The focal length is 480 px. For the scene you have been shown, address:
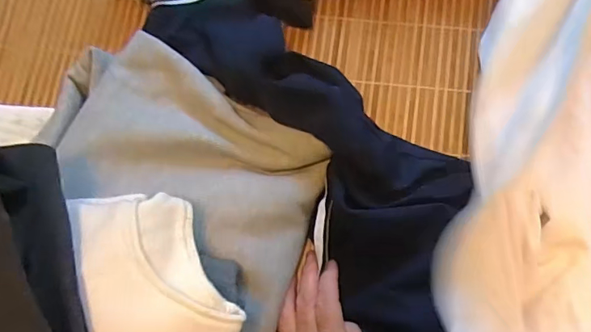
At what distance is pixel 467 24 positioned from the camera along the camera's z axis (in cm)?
47.1

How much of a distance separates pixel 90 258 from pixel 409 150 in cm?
26.9

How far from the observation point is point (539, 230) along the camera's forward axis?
368 mm

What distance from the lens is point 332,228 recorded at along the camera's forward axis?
427 millimetres

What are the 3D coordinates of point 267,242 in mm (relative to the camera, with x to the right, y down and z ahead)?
(-22, 65, 412)

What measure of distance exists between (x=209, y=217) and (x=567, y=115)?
31.8 cm

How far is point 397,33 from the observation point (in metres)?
0.485

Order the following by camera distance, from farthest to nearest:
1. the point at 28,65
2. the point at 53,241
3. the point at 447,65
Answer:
the point at 28,65 > the point at 447,65 > the point at 53,241

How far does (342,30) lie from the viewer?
49.9 centimetres

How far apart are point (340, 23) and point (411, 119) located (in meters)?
0.128

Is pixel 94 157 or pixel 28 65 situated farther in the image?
pixel 28 65

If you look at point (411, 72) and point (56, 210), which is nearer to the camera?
point (56, 210)

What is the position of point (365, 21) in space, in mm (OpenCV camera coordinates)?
(75, -151, 496)

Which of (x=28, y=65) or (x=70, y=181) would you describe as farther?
(x=28, y=65)

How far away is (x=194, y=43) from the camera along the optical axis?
1.523 feet

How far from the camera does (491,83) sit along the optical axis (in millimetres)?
377

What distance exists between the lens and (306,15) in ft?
1.637

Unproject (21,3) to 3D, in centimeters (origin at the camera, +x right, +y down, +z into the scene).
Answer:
(-28.5, -17.3, 56.6)

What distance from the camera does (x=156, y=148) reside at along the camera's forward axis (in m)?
0.419

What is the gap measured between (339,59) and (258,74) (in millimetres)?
112

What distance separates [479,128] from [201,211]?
0.241 m

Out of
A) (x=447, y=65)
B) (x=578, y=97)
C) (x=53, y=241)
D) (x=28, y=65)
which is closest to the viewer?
(x=53, y=241)

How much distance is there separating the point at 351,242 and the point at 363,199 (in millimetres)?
49
